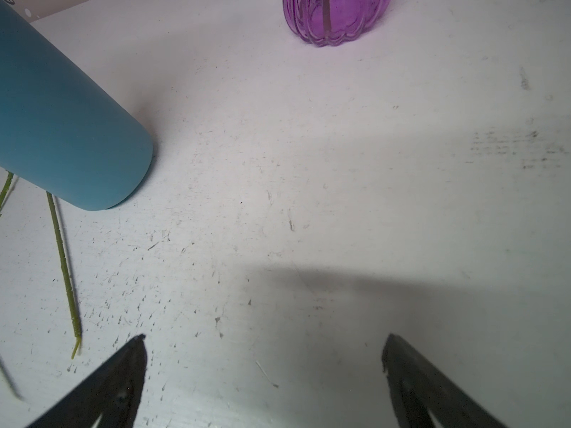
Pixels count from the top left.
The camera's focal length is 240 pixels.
distance from camera to the spot at pixel column 104, row 15?
=> It's roughly 0.424 m from the lens.
How do the spot at pixel column 139, row 412 and the spot at pixel column 327, row 25 compare, which is closer to the camera?
=> The spot at pixel column 139, row 412.
Let me know how far beyond the spot at pixel column 473, row 337 the spot at pixel column 363, row 189 sits along the viewing direction.
=> by 0.044 m
How much distance separates the camera from the spot at pixel column 261, row 408?
=> Roughly 0.140 m.
distance camera the spot at pixel column 272, row 277
=> Approximately 0.168 m.
What's the spatial distance between the spot at pixel column 104, row 15 and the spot at pixel column 363, row 189?
=> I'd say 0.578 m.
